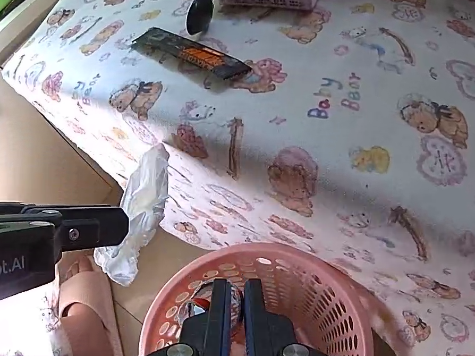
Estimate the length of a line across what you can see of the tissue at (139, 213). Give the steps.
Real size ~ 2.4 cm
Endpoints: (120, 204), (160, 223)
Size in pixels = sqrt((160 - 120)**2 + (223 - 204)**2) = 44 px
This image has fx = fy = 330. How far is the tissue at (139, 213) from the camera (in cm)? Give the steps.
Depth = focal length * real size / size in pixels = 330 * 2.4 / 44 = 18.0 cm
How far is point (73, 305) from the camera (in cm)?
50.4
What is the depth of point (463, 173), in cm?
12.2
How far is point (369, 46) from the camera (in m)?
0.17
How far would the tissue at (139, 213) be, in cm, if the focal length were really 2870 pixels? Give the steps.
Depth = focal length * real size / size in pixels = 2870 * 2.4 / 44 = 156.5 cm
